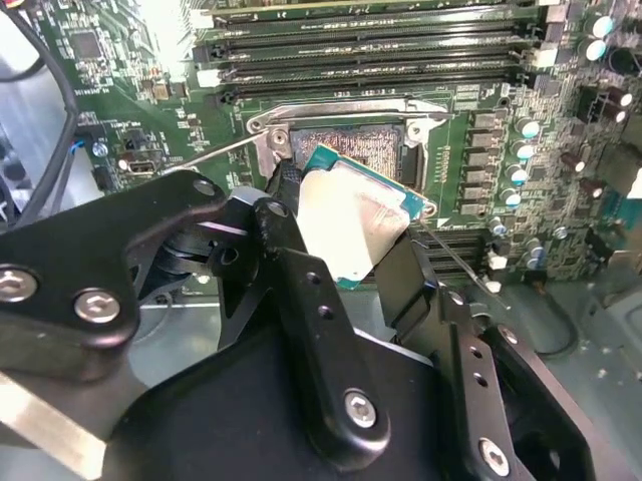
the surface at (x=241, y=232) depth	105 mm
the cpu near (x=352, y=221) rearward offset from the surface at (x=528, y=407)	46 mm
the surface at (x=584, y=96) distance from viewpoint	193 mm
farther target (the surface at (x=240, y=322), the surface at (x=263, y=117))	the surface at (x=263, y=117)
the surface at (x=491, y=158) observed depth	214 mm
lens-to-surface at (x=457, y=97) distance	196 mm
